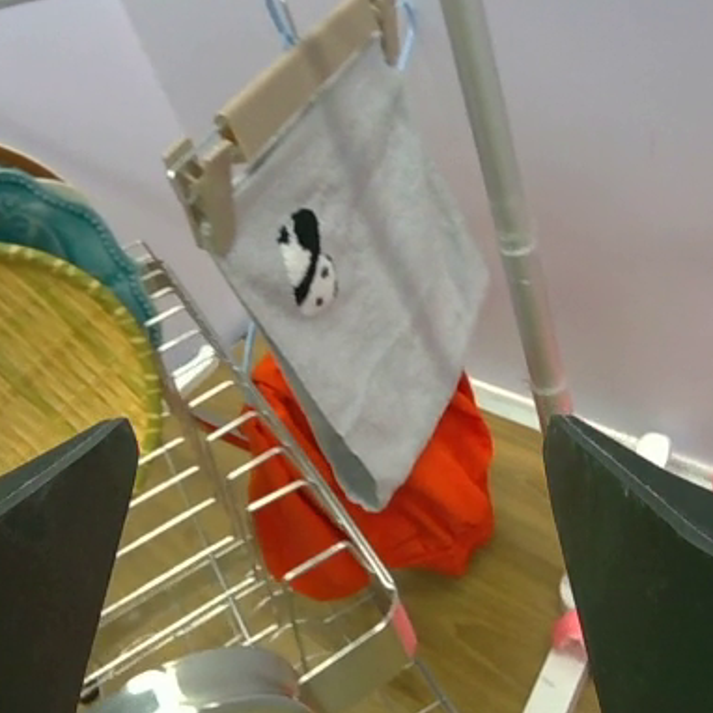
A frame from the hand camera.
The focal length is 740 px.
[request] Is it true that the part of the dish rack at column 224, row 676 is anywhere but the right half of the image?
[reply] Yes.
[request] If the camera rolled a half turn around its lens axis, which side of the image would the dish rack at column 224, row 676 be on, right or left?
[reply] Right.
